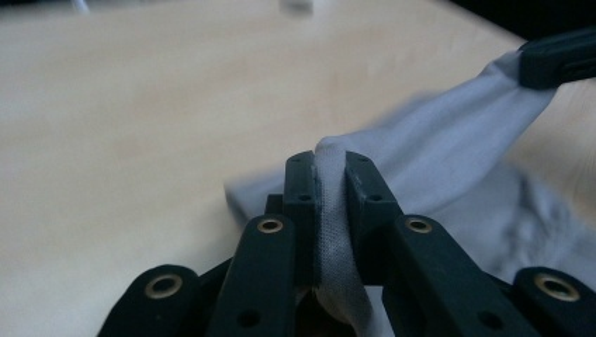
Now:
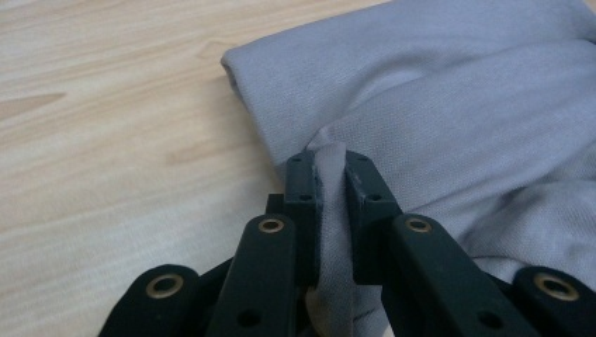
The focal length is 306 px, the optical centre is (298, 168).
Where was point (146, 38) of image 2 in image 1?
[103, 99]
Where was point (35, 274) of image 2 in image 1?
[47, 218]
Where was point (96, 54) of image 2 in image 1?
[71, 109]
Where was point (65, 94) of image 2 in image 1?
[53, 132]
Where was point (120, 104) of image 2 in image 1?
[89, 135]
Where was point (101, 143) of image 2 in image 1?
[80, 155]
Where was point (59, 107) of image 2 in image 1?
[50, 139]
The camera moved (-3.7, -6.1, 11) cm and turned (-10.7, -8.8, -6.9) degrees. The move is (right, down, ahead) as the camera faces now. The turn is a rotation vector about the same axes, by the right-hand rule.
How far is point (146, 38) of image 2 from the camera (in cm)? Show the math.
Match in image 1: (103, 99)
Lens distortion: small
Corrected for the turn = (103, 99) rotated by (10.7, 8.8, 6.9) degrees = (166, 24)
Shift in x = 166 - 146 = 20 px
Pixels from centre = 166 - 298 = -132 px
Depth = (focal length * move right - pixels from centre * move ahead) / shift = (306 * (-3.7) - (-132) * 11) / 20 = (-1132.2 - (-1452)) / 20 = 319.8 / 20 = 16.0 cm
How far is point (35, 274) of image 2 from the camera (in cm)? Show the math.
Match in image 1: (47, 218)
Lens distortion: small
Corrected for the turn = (47, 218) rotated by (10.7, 8.8, 6.9) degrees = (118, 134)
Shift in y = 134 - 274 = -140 px
Pixels from centre = 134 - 168 = -34 px
Depth = (focal length * move down - pixels from centre * move ahead) / shift = (306 * (-6.1) - (-34) * 11) / (-140) = (-1866.6 - (-374)) / (-140) = -1492.6 / (-140) = 10.7 cm
